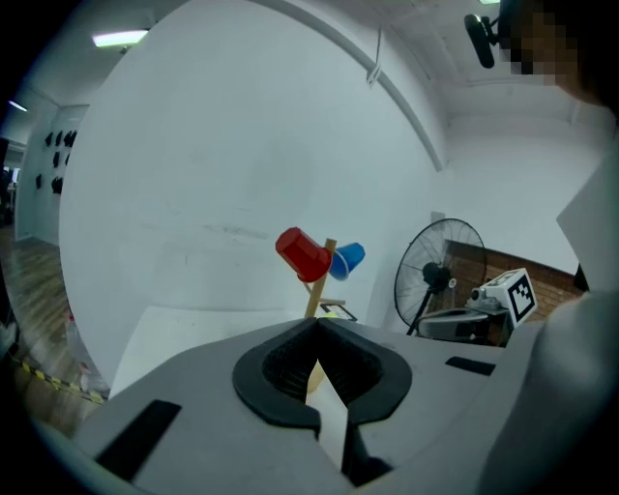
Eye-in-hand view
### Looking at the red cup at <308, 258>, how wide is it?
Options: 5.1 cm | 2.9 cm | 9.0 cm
5.1 cm

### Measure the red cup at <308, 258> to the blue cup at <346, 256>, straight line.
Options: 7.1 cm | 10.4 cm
10.4 cm

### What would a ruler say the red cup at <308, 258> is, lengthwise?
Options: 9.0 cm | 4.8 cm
9.0 cm

